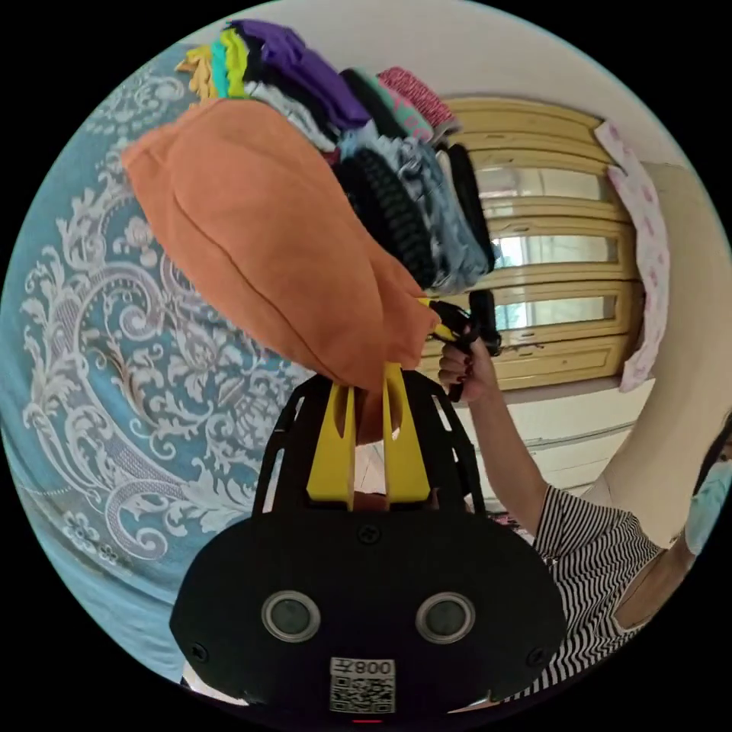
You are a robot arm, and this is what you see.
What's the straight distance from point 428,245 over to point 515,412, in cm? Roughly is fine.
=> About 181cm.
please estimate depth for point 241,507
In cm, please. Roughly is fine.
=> About 25cm.
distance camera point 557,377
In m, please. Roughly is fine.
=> About 1.43m.
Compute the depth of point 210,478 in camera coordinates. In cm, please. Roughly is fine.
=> About 22cm.
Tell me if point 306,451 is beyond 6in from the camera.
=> No.
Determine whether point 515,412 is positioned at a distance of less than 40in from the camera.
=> No.
